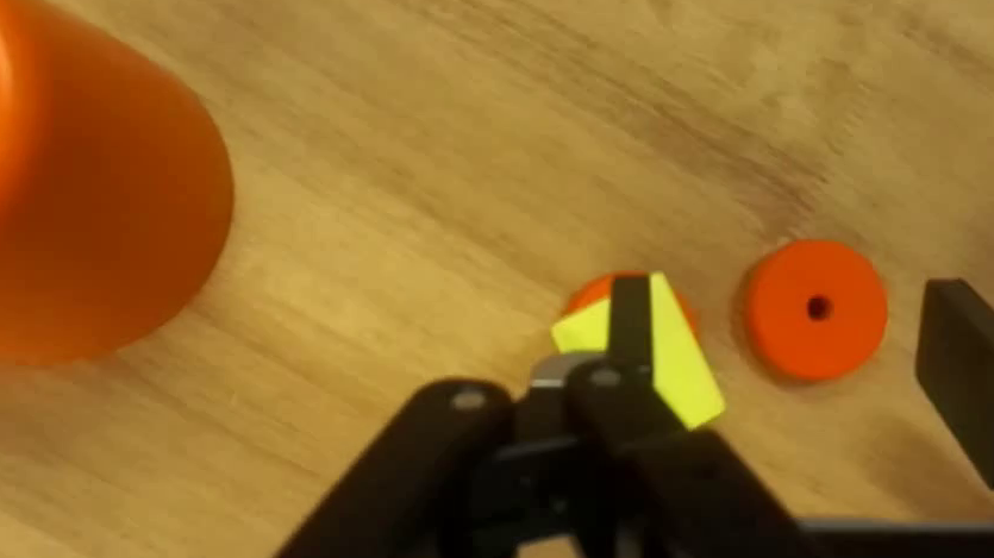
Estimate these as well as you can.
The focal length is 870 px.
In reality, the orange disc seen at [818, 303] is 40 millimeters wide.
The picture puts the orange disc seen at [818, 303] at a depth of 235 millimeters.
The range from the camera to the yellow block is 193 millimeters.
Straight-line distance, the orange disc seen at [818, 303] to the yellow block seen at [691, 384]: 58 millimeters.
